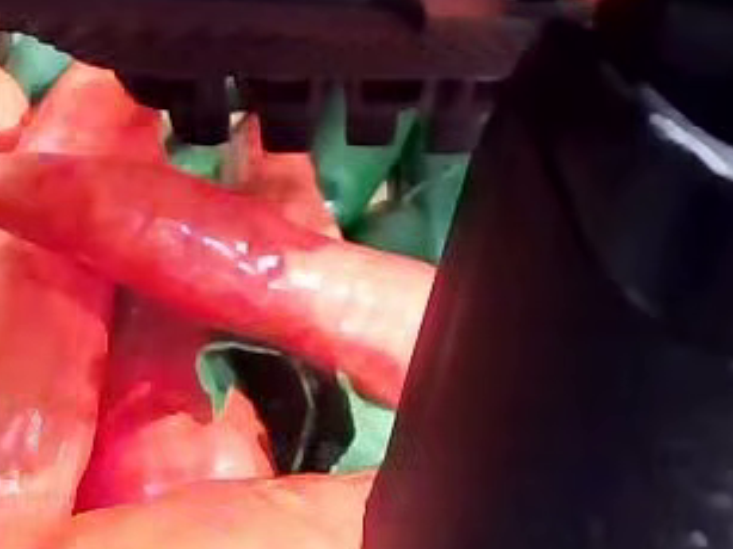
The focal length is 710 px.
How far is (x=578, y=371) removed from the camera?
0.186 ft

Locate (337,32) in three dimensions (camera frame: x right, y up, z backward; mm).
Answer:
(-3, 23, -66)

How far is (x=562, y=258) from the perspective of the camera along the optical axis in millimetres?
57

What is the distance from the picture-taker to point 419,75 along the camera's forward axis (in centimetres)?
7.6

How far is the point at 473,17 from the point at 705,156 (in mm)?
25

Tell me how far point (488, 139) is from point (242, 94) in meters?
0.025

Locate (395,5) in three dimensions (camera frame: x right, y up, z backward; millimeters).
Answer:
(2, 24, -61)

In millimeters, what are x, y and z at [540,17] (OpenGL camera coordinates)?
(16, 23, -63)

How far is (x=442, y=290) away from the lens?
0.237ft

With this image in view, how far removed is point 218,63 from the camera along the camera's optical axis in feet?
0.241

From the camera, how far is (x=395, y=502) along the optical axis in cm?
8.1

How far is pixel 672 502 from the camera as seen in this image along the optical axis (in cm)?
5.6

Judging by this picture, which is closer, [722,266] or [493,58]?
[722,266]

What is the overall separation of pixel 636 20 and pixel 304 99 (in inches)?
1.38

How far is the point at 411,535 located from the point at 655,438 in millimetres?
31

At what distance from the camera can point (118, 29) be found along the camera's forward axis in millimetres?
64

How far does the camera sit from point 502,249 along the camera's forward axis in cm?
6.3

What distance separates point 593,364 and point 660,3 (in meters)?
0.028

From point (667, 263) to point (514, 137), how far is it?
1.8 centimetres
